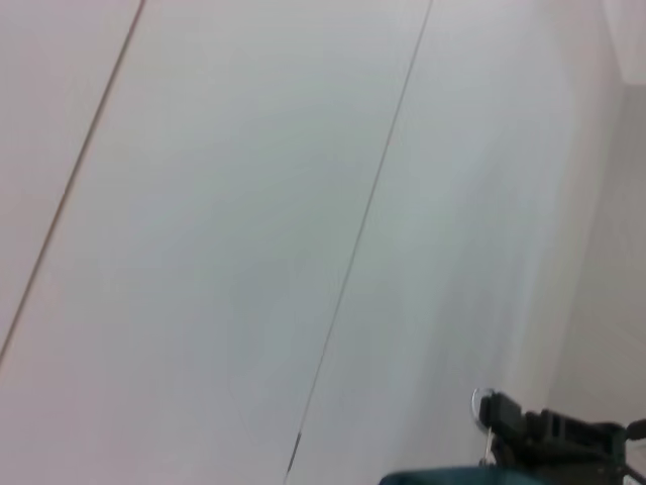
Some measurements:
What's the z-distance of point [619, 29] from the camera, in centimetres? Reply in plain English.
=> Point [619, 29] sits 150.4cm from the camera.
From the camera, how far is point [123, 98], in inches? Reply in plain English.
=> The distance from the camera to point [123, 98] is 17.3in.
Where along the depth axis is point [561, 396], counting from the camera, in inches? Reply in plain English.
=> The camera is separated from point [561, 396] by 54.9in.
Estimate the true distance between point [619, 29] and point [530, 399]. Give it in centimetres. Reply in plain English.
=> Measured in 3D, the distance from point [619, 29] to point [530, 399] is 91.6cm.
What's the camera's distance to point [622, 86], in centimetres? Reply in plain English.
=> From where the picture was taken, point [622, 86] is about 161.1cm away.
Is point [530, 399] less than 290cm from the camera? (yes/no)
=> Yes
